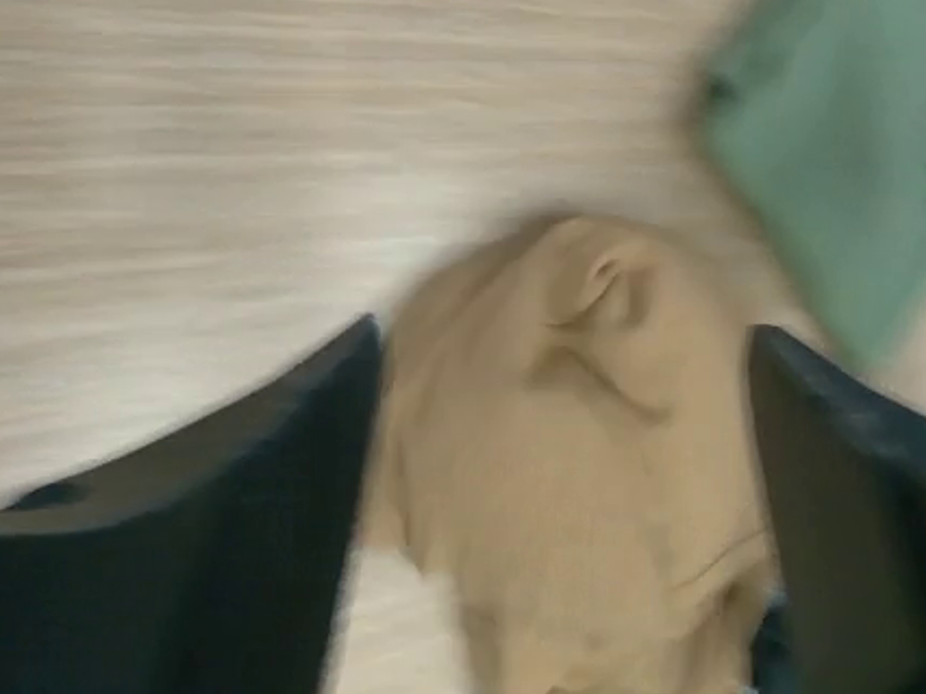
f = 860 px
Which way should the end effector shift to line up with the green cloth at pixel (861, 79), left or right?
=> right
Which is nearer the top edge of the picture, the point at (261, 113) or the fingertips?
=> the point at (261, 113)
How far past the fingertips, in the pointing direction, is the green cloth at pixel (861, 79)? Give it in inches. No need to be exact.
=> 12 inches
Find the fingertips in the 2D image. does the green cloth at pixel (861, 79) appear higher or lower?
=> higher
